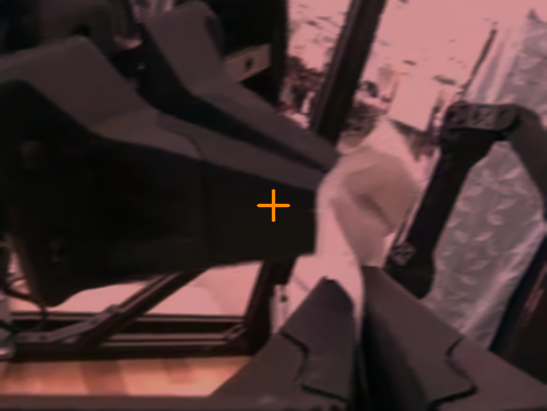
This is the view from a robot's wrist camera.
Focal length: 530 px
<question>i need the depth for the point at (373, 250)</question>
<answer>10.5 cm</answer>
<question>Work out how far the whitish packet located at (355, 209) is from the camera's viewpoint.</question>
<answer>10.5 cm</answer>
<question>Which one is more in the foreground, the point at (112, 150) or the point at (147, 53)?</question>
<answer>the point at (112, 150)</answer>
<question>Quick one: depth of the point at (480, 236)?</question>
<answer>234.5 cm</answer>
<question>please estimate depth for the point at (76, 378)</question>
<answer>58.7 cm</answer>
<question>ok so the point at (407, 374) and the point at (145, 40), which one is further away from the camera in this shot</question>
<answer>the point at (145, 40)</answer>
